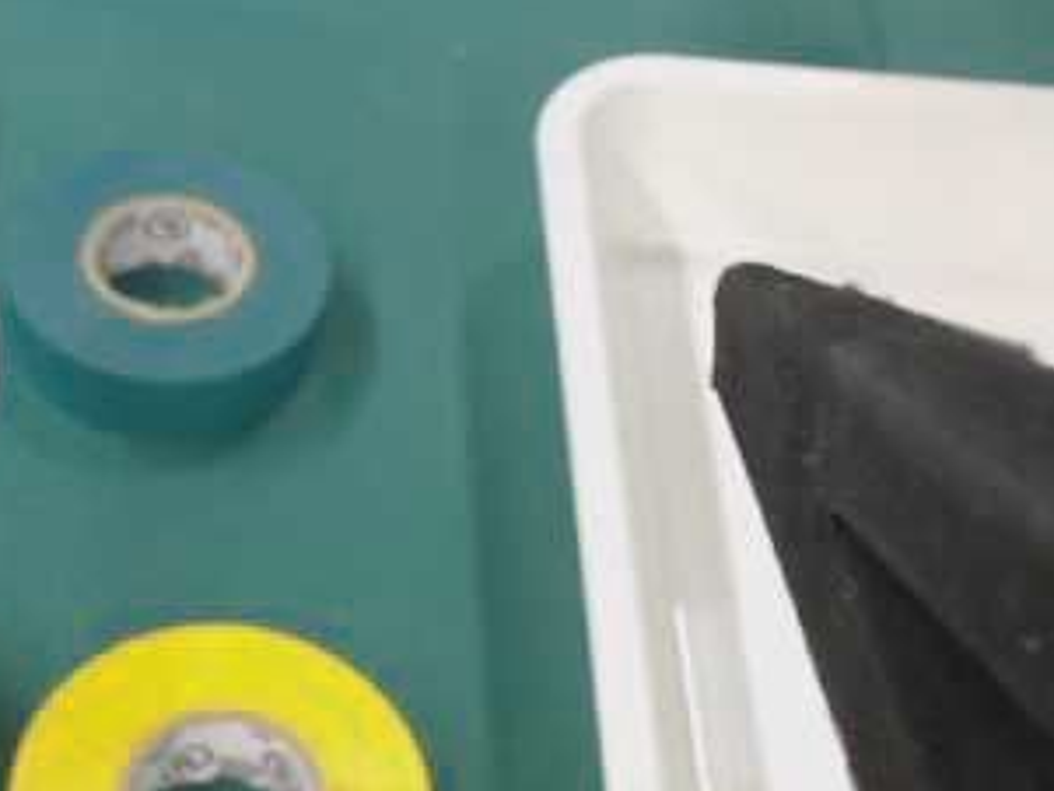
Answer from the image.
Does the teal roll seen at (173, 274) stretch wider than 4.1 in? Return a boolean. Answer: False
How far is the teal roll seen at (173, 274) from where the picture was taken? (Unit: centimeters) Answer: Looks like 50 cm.
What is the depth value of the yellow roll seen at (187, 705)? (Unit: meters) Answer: 0.41 m, roughly.
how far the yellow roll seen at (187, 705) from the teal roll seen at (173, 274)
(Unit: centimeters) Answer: Best guess: 12 cm.
